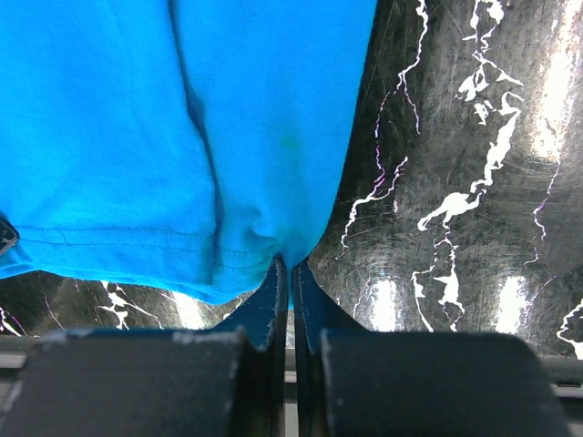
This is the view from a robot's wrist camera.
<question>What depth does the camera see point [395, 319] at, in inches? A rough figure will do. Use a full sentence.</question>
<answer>The distance between the lens and point [395, 319] is 6 inches.</answer>
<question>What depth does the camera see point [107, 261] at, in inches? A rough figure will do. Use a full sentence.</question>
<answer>The distance between the lens and point [107, 261] is 6 inches.</answer>
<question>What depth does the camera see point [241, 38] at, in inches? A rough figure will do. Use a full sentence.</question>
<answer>The distance between the lens and point [241, 38] is 4 inches.</answer>
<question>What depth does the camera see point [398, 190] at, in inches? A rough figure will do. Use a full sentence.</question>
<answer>The distance between the lens and point [398, 190] is 5 inches.</answer>
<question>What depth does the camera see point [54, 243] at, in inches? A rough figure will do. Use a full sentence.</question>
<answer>The distance between the lens and point [54, 243] is 6 inches.</answer>
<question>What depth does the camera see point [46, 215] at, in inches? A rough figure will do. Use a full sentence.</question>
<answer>The distance between the lens and point [46, 215] is 6 inches.</answer>
